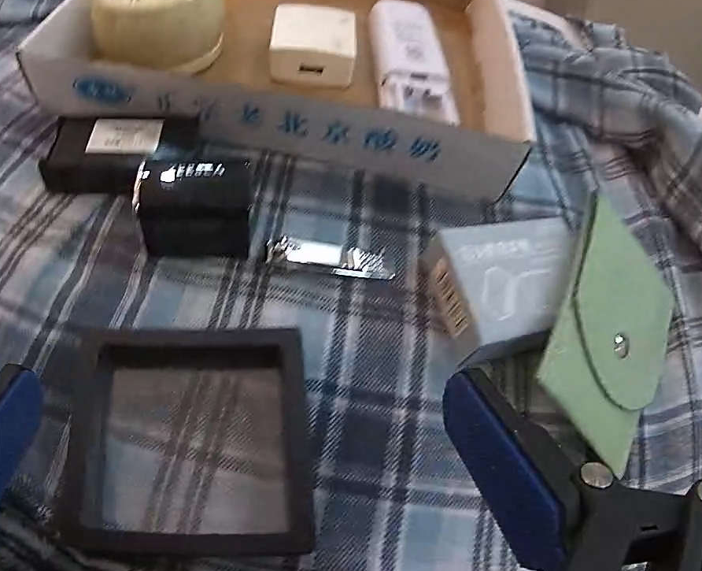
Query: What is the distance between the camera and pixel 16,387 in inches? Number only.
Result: 3.2
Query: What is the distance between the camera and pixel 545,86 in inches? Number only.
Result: 10.4
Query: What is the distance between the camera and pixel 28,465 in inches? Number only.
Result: 4.7
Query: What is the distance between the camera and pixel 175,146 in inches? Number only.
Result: 7.1
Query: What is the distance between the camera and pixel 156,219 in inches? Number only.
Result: 6.1
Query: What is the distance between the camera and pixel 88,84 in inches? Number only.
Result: 7.2
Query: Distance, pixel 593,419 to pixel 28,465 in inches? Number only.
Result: 7.4
